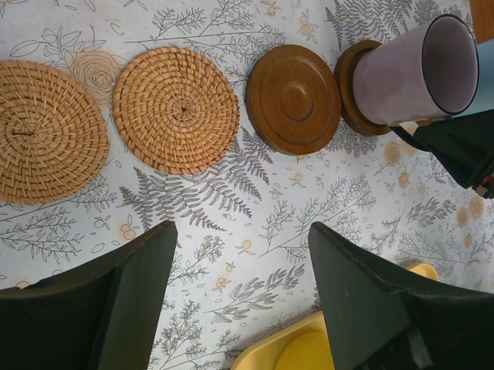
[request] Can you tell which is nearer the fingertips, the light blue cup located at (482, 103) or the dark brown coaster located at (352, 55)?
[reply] Between the light blue cup located at (482, 103) and the dark brown coaster located at (352, 55), the closer to the fingers is the dark brown coaster.
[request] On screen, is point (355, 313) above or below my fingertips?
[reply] Point (355, 313) appears below the fingertips in the picture.
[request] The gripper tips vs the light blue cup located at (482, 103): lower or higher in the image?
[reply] In the image, the gripper tips appear lower than the light blue cup located at (482, 103).
